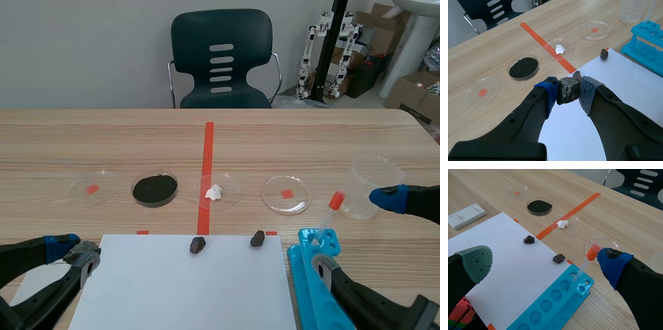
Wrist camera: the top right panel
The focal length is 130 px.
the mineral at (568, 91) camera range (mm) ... 138
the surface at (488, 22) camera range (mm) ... 1041
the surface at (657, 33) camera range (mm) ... 277
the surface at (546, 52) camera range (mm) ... 395
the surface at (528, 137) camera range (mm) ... 84
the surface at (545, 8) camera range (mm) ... 559
